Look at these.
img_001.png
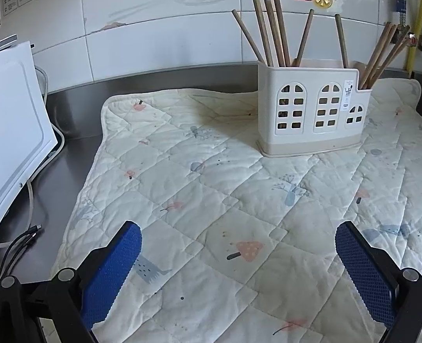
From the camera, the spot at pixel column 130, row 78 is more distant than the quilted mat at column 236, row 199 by 0.152 m.
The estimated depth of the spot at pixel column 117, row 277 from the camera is 0.088 m.
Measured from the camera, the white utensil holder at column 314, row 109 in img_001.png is 0.323 m away.
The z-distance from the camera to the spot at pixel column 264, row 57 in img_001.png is 0.445 m.
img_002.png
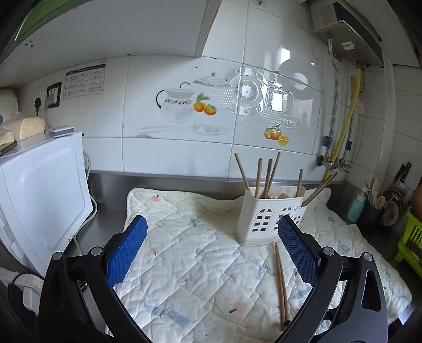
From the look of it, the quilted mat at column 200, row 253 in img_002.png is 0.341 m from the camera.
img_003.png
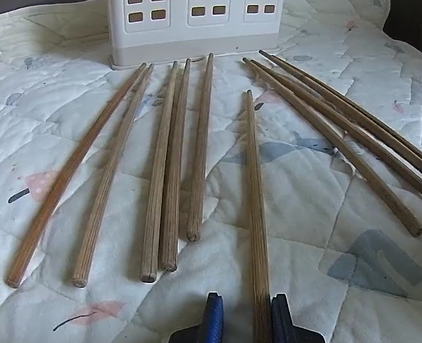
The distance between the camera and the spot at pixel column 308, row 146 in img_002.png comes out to 0.530 m.
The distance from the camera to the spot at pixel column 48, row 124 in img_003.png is 0.234 m.
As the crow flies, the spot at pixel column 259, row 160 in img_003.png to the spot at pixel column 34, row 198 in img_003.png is 0.134 m.
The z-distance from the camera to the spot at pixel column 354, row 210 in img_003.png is 0.162 m.
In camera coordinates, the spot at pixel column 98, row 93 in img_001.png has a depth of 0.469 m.
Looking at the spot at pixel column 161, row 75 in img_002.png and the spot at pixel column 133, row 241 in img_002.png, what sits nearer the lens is the spot at pixel column 133, row 241 in img_002.png.
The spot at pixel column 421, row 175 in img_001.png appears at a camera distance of 0.282 m.
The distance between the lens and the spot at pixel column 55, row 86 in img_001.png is 0.464 m.
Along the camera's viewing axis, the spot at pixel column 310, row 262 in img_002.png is 0.062 m out.
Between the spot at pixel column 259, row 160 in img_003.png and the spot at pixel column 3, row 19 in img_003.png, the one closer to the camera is the spot at pixel column 259, row 160 in img_003.png.
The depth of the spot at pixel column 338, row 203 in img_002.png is 0.642 m.
